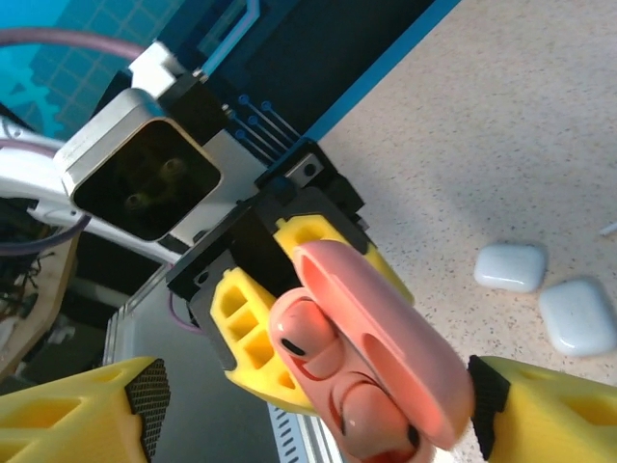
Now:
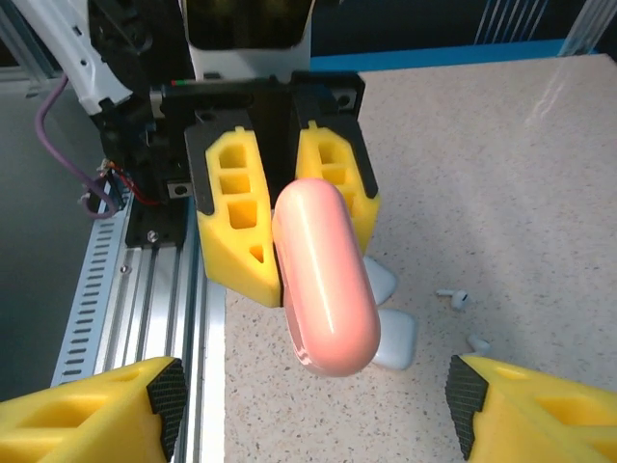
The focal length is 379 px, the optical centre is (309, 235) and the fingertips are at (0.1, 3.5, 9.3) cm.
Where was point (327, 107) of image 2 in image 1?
[284, 197]
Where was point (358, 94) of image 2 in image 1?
[317, 154]
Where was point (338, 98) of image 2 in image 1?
[304, 172]
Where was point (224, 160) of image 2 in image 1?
[226, 308]
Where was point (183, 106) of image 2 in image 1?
[185, 280]
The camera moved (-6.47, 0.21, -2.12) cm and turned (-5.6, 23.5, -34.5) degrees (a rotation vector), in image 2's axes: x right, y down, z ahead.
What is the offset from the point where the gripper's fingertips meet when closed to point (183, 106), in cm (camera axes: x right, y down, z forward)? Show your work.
In image 1: (185, 280)
Lens distortion: small
Without the rotation = (185, 280) rotated by (5.6, -23.5, 34.5) degrees = (-11, 97)
Parallax in x = -11 - 183 = -194 px
Pixels from centre = -11 - 309 = -320 px
Depth = (focal length * move right - pixels from centre * move ahead) / parallax = (379 * (-6.47) - (-320) * (-2.12)) / (-194) = (-2452.13 - 678.4) / (-194) = -3130.53 / (-194) = 16.1 cm
Right of the camera = (x - centre x) * depth / focal length = (183 - 309) * 16.1 / 379 = -5.4 cm
Down from the camera = (y - centre y) * depth / focal length = (106 - 235) * 16.1 / 379 = -5.5 cm
Offset = (right, down, depth) - fingertips = (-5.4, -5.5, 16.1) - (0.1, 3.5, 9.3) = (-5.5, -9.0, 6.8) cm
Is that point where the fingertips would close? no
